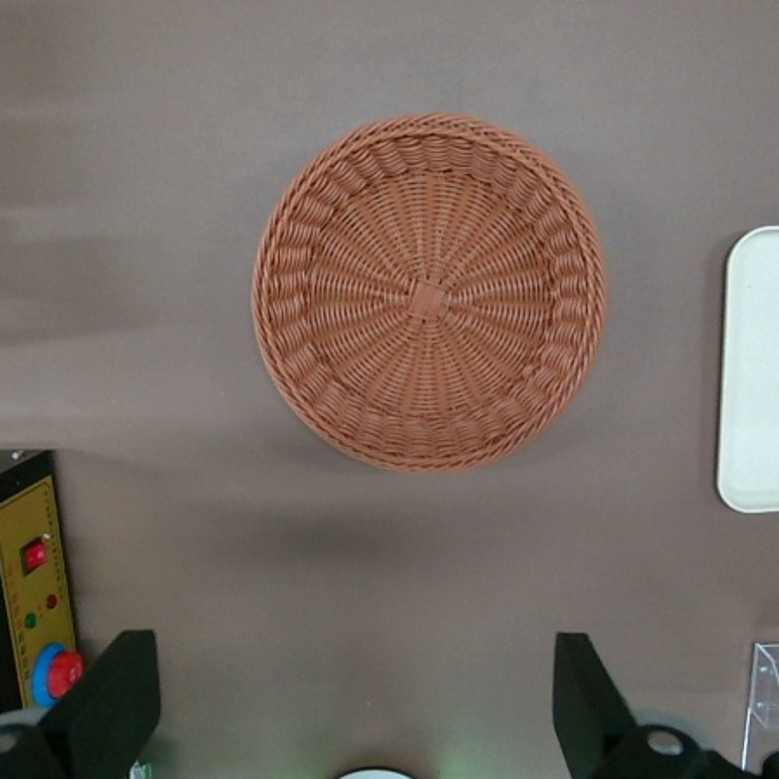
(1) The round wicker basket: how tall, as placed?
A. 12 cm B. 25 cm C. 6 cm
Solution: C.
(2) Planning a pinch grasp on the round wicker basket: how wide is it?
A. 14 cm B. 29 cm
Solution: B.
